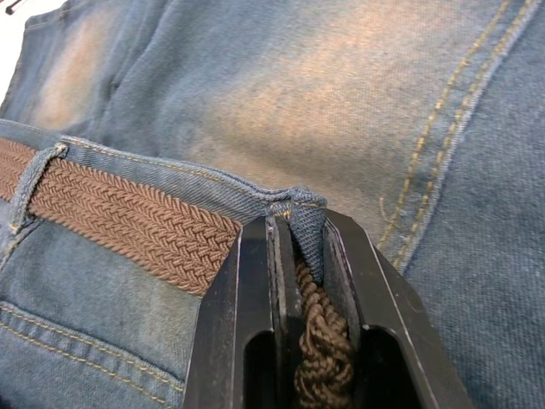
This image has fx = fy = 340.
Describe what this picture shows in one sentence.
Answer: A black gripper holds part of the waist of a pair of faded blue jeans, with a brown braided belt running along the waistband.
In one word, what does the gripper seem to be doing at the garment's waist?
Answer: Threading
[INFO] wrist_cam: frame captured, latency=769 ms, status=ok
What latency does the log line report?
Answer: 769 ms
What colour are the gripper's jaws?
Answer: Black
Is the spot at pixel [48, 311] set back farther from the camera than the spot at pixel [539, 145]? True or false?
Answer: true
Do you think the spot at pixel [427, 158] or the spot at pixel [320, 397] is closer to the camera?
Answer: spot at pixel [320, 397]
